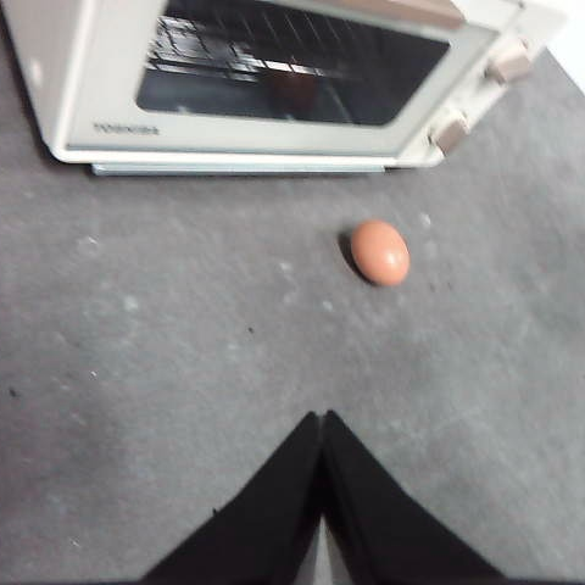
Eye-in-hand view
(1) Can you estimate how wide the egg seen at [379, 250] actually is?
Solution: Around 49 millimetres, I'd say.
